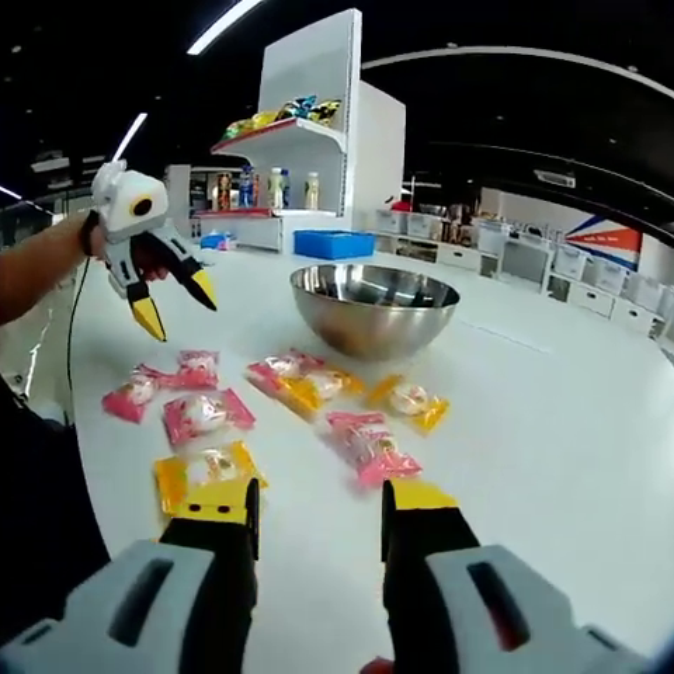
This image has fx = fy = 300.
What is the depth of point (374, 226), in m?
2.90
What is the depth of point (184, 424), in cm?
21.0
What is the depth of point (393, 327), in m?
0.27
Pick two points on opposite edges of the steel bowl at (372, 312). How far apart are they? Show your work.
Actual span: about 15.8 cm
Edge pixels: (299, 312), (452, 312)
Span in pixels = 452 - 299 = 153 px
